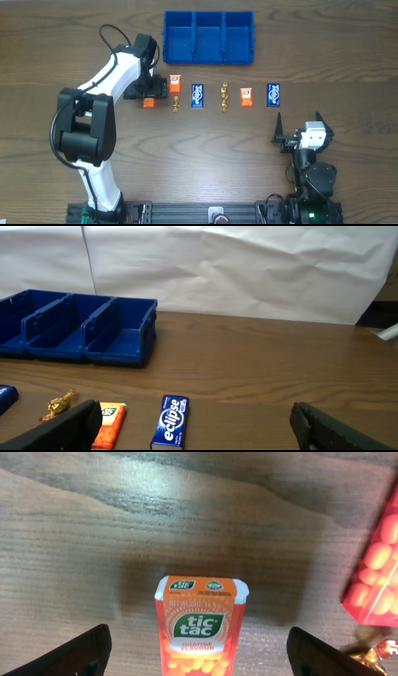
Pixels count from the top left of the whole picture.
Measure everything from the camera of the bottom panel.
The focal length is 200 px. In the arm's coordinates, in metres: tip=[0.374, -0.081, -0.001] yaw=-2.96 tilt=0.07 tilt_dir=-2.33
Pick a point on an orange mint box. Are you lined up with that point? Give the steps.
Orange mint box: pixel (202, 629)
Where the gripper would land: (195, 638)
Error right in the picture ≈ 0.004 m
Error up in the picture ≈ 0.009 m
Picture right, in the arm's axes = (cos(yaw), sin(yaw)) = (cos(-2.96), sin(-2.96)) = (-0.984, -0.181)
Picture up, in the arm's axes = (-sin(yaw), cos(yaw)) = (0.181, -0.984)
Move = error right * picture right + error up * picture up = 0.004 * (-0.984, -0.181) + 0.009 * (0.181, -0.984) = (-0.002, -0.010) m
Goal = tip + move = (0.374, -0.081) + (-0.002, -0.010) = (0.372, -0.091) m
Length of the move = sqrt((-0.002)^2 + (-0.010)^2) = 0.010 m
Lined up (within 0.02 m)? 0.010 < 0.02, so yes
